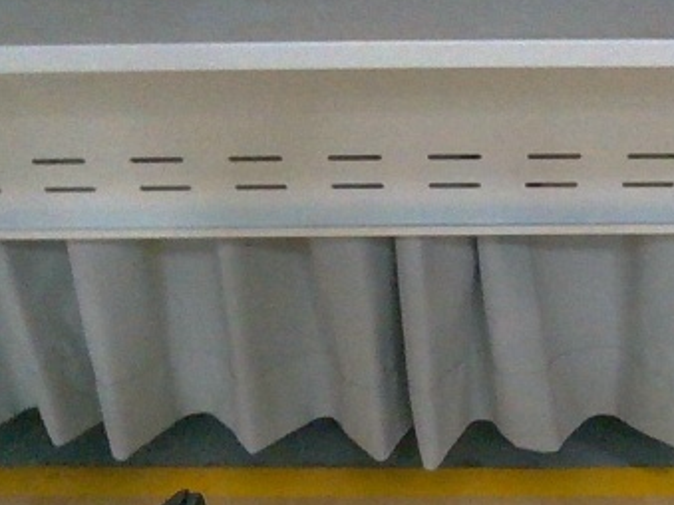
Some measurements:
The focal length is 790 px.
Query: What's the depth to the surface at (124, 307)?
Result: 86.2 centimetres
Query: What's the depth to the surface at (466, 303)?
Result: 81.2 centimetres
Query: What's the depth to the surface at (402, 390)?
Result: 86.6 centimetres
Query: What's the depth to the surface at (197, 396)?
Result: 93.2 centimetres
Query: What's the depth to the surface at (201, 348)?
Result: 90.4 centimetres
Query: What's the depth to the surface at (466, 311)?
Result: 81.7 centimetres
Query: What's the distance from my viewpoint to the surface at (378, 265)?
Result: 79.6 centimetres
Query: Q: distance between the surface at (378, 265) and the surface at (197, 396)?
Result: 28.8 centimetres
